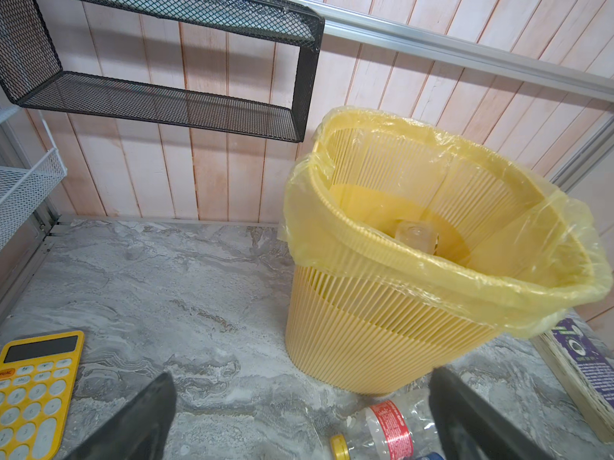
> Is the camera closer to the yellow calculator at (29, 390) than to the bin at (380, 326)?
No
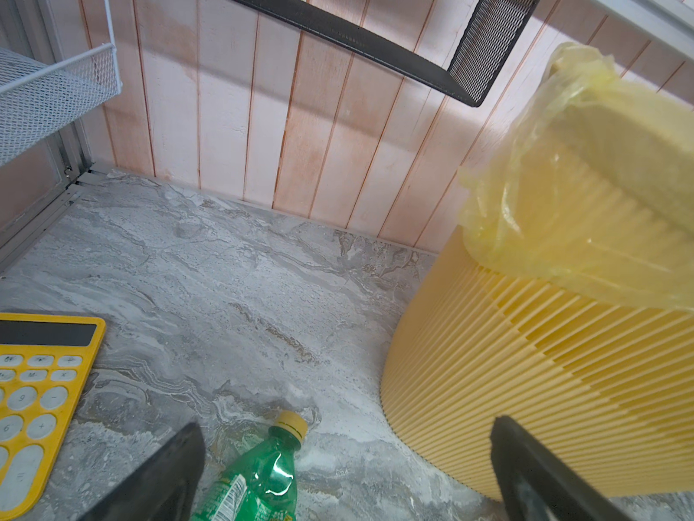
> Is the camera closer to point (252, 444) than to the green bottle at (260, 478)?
No
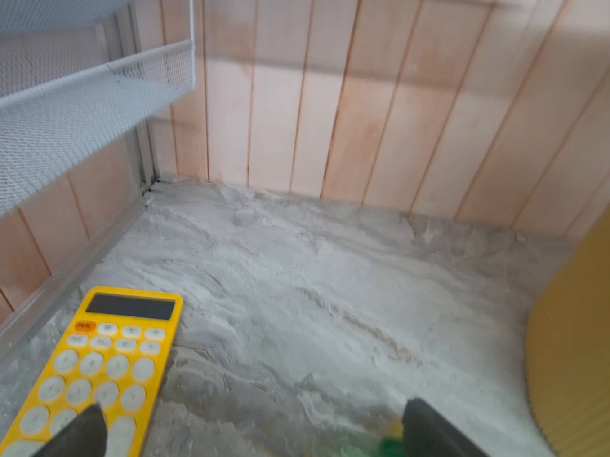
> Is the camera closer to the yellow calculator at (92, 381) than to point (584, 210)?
Yes
